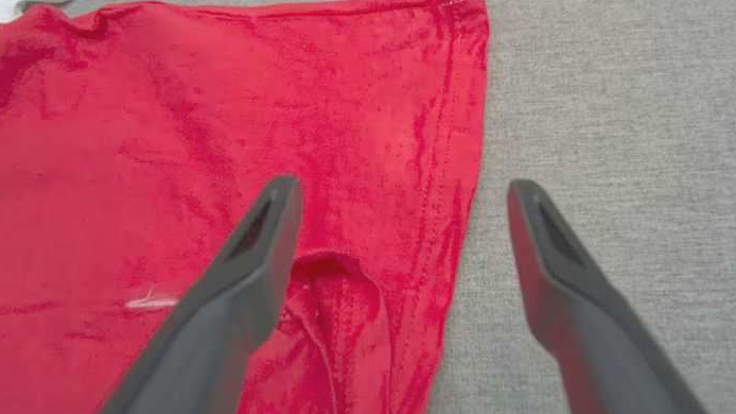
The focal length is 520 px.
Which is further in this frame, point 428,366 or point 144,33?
point 144,33

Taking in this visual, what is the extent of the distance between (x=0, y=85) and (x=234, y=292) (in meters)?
0.26

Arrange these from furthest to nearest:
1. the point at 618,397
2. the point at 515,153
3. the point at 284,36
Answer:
1. the point at 284,36
2. the point at 515,153
3. the point at 618,397

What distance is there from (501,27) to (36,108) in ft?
0.75

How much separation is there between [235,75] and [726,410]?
8.54 inches

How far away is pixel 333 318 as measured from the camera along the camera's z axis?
17.6 centimetres

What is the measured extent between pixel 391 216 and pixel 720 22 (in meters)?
0.16

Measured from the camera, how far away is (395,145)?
0.20m

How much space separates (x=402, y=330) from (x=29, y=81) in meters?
0.23

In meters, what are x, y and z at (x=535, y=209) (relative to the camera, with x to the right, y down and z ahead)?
(0.030, 0.000, 0.094)

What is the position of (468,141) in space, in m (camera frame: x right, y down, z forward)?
(0.038, -0.025, 0.197)

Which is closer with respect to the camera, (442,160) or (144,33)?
(442,160)

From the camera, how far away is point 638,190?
0.18m

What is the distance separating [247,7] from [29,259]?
149 mm

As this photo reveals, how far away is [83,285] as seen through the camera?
20.7 centimetres

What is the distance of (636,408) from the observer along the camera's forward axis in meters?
0.06

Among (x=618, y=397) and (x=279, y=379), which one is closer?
(x=618, y=397)

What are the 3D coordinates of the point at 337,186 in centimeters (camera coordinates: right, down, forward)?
(-1.2, -0.8, 20.0)

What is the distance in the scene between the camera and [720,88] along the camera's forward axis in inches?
7.41

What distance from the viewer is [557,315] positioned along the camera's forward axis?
80mm

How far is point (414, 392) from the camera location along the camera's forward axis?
0.543 ft

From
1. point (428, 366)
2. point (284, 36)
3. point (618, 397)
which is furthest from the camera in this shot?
point (284, 36)

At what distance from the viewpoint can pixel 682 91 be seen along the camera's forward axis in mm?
191
